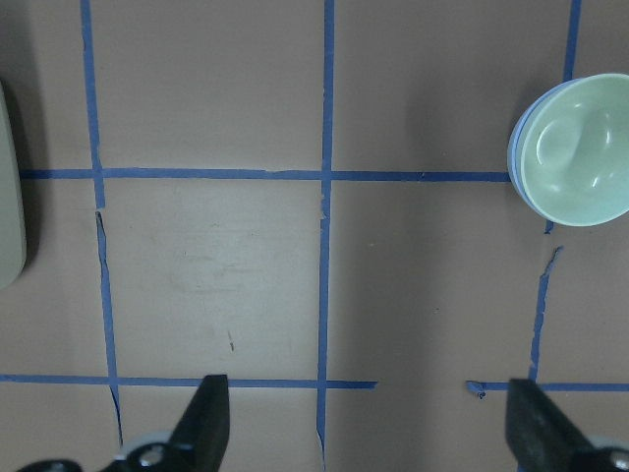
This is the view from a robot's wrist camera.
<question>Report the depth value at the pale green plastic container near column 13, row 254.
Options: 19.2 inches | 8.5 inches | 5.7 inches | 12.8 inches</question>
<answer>19.2 inches</answer>
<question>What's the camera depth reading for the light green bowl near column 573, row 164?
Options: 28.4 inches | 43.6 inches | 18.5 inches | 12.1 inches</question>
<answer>18.5 inches</answer>
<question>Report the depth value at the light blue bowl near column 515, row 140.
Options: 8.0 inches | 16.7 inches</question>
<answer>16.7 inches</answer>
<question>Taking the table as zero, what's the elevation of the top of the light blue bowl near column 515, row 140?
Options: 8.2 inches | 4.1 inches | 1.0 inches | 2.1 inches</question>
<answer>2.1 inches</answer>
